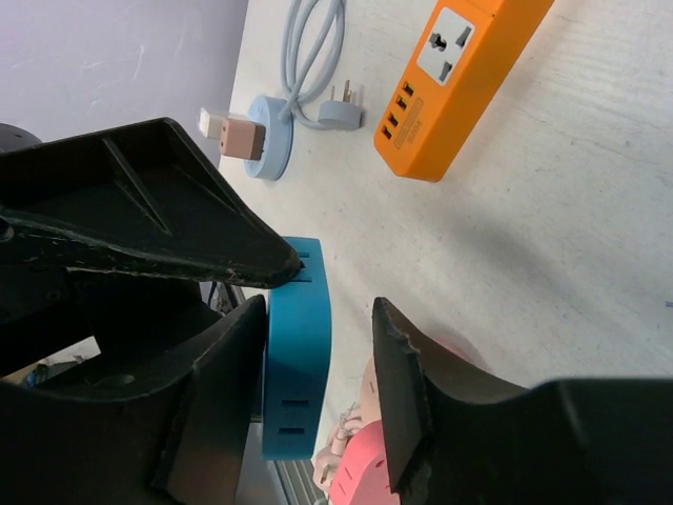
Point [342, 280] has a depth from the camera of 39 cm.
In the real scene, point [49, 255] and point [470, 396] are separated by 11 cm, point to point.
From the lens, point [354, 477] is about 21 cm away.
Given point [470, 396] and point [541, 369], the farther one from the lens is point [541, 369].
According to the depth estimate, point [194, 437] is 8 cm from the camera.
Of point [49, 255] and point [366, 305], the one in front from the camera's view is point [49, 255].
